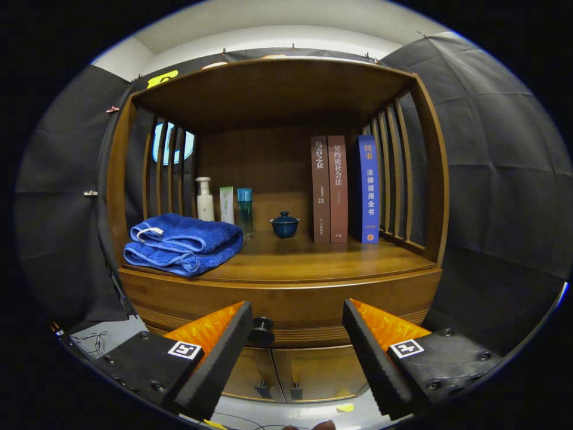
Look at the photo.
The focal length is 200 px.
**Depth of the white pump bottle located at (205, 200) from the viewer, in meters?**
0.471m.

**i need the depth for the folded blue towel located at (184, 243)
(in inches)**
10.4in.

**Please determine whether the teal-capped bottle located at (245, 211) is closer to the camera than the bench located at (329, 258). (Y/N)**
N.

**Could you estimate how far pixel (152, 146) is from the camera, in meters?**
0.337m.

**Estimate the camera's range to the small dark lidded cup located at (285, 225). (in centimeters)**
45.7cm.

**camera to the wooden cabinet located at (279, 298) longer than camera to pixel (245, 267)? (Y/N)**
N.

